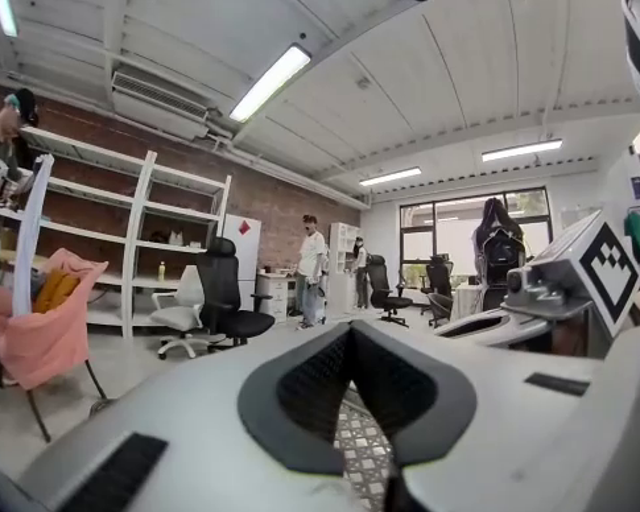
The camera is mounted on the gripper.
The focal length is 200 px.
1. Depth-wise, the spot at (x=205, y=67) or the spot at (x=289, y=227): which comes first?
The spot at (x=205, y=67).
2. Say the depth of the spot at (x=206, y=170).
8.0 ft.
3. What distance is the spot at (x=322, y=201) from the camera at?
13.2 ft.
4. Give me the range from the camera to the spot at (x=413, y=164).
9.7 ft.
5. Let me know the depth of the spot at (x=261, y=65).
4.3 ft.
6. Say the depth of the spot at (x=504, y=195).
8.9 ft.
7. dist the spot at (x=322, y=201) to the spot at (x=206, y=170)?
7.5 ft.
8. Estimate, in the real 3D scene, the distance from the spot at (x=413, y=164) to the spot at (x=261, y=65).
9.1 ft.
